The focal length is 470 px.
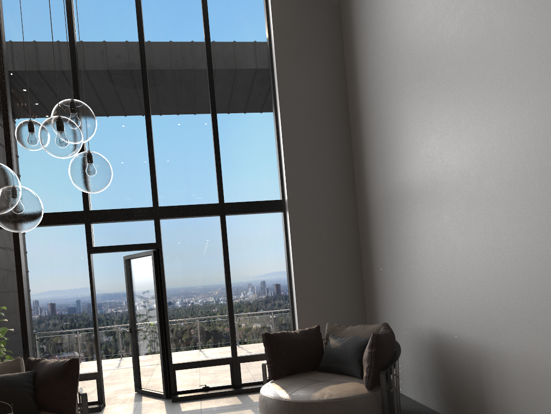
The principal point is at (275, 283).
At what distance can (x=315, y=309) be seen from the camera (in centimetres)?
629

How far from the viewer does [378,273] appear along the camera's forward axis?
19.2ft

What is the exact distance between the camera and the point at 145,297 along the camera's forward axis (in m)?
6.48

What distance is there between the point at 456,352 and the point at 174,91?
15.8 ft

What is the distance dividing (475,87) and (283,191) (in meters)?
3.13

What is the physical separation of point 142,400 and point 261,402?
7.92 feet

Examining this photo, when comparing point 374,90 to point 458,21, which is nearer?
point 458,21

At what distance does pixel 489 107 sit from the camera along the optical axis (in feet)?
11.4

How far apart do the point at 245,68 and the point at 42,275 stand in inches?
151

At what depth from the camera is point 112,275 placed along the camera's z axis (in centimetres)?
2295

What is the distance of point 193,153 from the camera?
631cm

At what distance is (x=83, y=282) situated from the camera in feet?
19.9

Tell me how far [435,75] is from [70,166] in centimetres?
322

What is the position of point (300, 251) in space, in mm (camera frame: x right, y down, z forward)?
(333, -429, 6261)

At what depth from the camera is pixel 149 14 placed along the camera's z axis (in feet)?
20.4

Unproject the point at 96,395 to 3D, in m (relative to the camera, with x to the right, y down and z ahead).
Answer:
(-2.31, 1.43, 6.05)

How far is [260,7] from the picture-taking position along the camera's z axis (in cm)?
648

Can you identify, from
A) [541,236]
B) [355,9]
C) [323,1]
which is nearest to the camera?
[541,236]

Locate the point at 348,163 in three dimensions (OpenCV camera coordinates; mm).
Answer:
(988, -1634, 6385)

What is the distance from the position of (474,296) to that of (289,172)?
10.5 ft

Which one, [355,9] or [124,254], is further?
[124,254]

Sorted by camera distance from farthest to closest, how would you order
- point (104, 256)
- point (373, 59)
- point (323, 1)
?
point (104, 256) → point (323, 1) → point (373, 59)

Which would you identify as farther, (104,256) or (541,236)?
(104,256)
